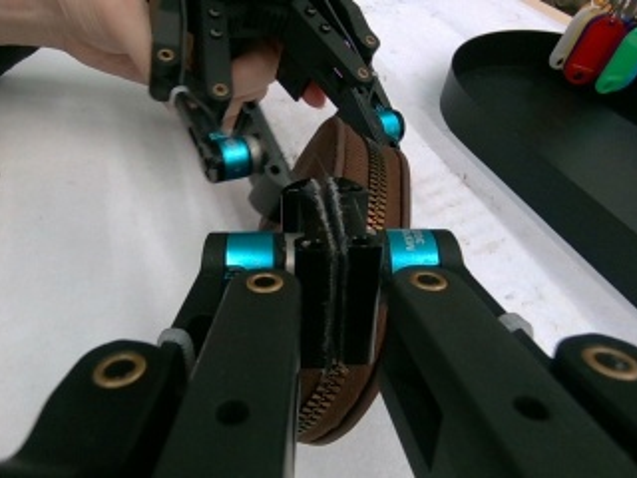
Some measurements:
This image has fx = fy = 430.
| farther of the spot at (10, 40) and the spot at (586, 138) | The spot at (586, 138). |
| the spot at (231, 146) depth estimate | 17.9 centimeters. |
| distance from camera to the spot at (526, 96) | 33.7 centimeters. |
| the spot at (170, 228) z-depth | 22.0 centimeters. |
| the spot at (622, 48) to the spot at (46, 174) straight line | 37.8 centimeters. |
